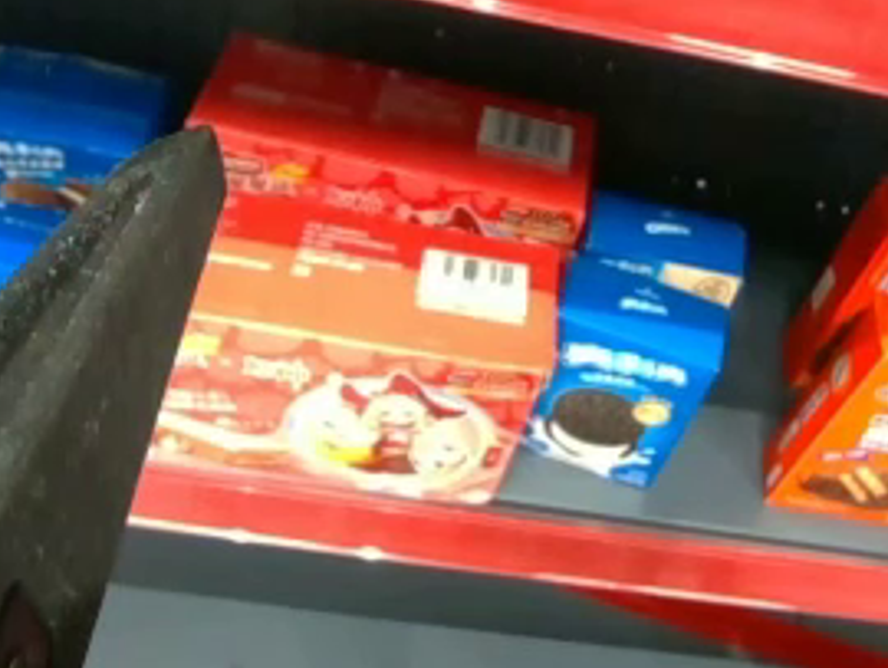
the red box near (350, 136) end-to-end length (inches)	9.2
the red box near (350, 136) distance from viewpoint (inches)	25.0
